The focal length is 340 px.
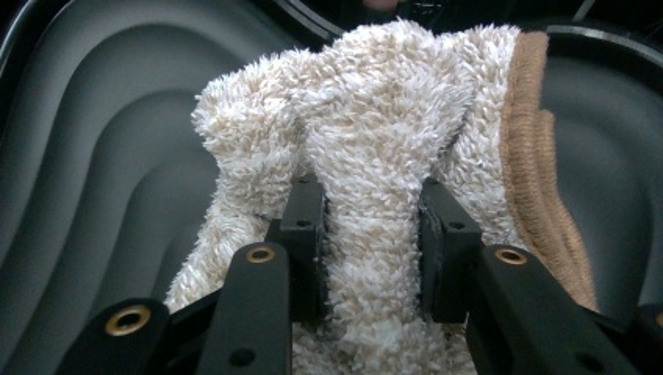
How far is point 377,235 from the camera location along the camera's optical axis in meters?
0.09

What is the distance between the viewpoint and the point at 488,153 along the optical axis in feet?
0.33

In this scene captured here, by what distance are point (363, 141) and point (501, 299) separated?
2.05 inches

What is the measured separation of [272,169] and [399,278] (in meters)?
0.05

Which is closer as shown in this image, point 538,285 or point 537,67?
point 538,285

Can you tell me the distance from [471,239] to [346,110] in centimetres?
4.8

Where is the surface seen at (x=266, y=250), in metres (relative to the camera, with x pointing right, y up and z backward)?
(-0.014, -0.013, -0.073)

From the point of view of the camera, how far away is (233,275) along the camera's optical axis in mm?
65

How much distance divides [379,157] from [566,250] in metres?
0.07

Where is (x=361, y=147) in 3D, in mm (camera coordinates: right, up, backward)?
(9, 11, -95)

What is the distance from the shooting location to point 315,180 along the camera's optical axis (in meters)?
0.10

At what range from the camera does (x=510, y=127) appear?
0.332ft

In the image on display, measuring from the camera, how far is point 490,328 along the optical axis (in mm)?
68

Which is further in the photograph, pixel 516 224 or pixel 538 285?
pixel 516 224

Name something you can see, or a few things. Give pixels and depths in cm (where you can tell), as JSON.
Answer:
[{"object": "tray", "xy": [102, 117]}, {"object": "cloth", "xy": [376, 164], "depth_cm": 9.4}]

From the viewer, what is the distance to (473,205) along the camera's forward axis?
99 millimetres

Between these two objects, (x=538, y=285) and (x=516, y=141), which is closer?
(x=538, y=285)

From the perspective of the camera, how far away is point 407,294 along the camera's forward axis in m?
0.09
